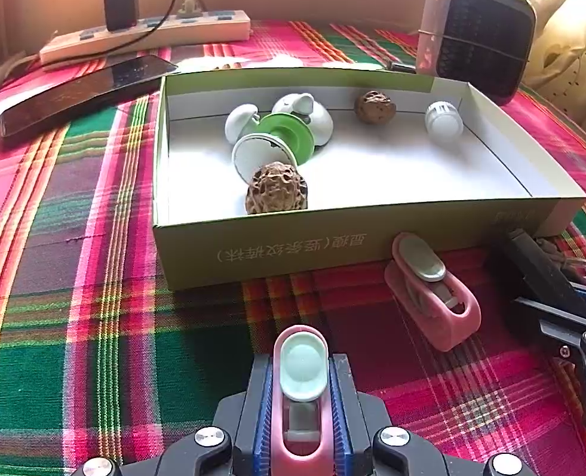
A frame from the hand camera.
**Question:** From this vantage point, how far off is the surface at x=477, y=68, in cm? Reply in plain English.
**Answer:** Maybe 29.9cm.

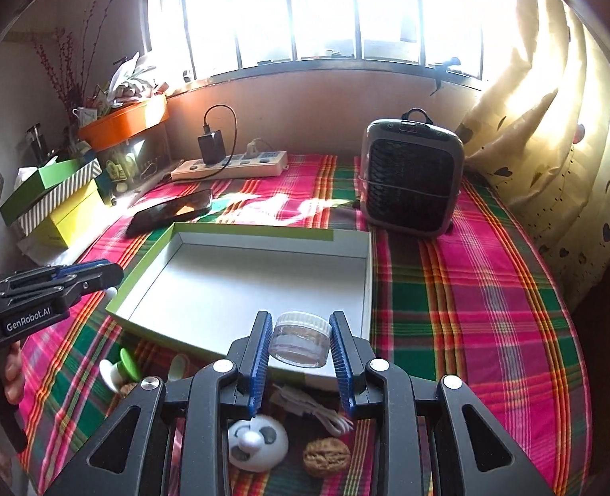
**Question:** From this vantage point, how far off is the surface at x=403, y=319, in cm? Reply in plain English.
**Answer:** Maybe 19.9cm.

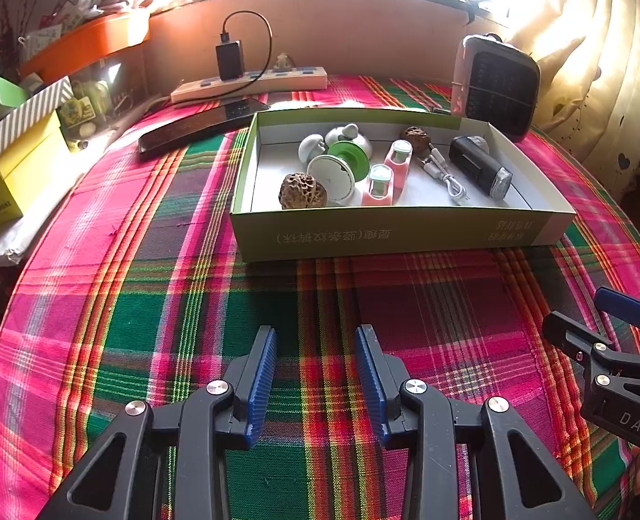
**Question:** From this vantage point, how far off is the surface at x=295, y=269, in cm? Reply in plain English.
**Answer:** Maybe 15.2cm.

